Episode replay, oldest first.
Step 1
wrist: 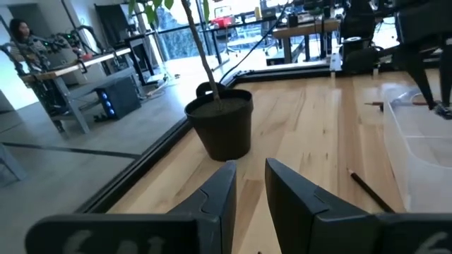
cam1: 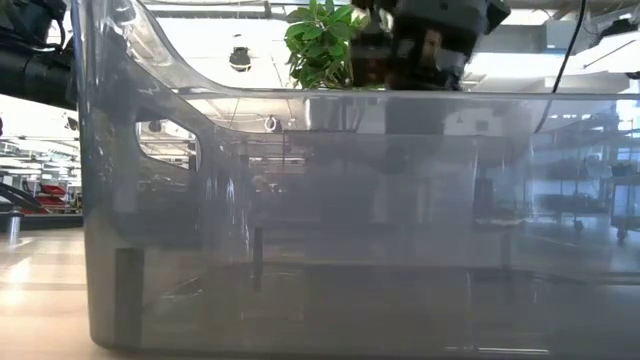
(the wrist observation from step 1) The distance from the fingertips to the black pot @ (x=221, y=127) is 0.254 m.
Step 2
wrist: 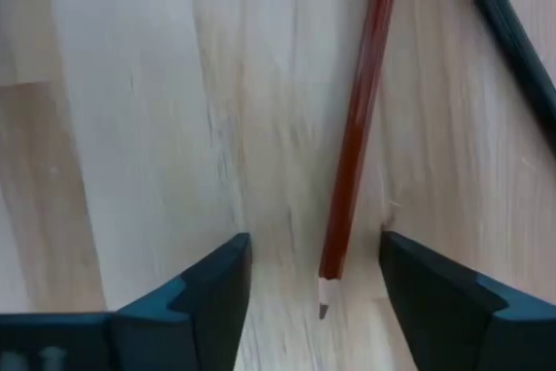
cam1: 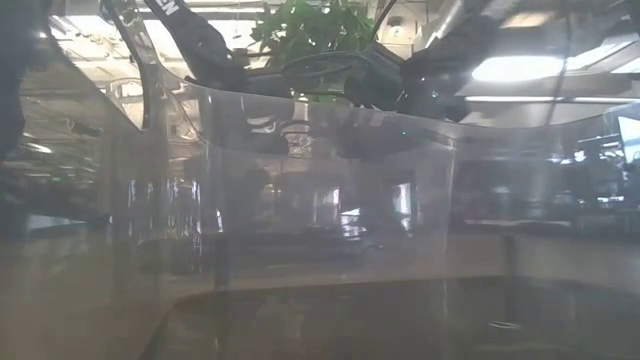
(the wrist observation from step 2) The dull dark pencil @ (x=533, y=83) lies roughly 0.085 m from the fingertips.
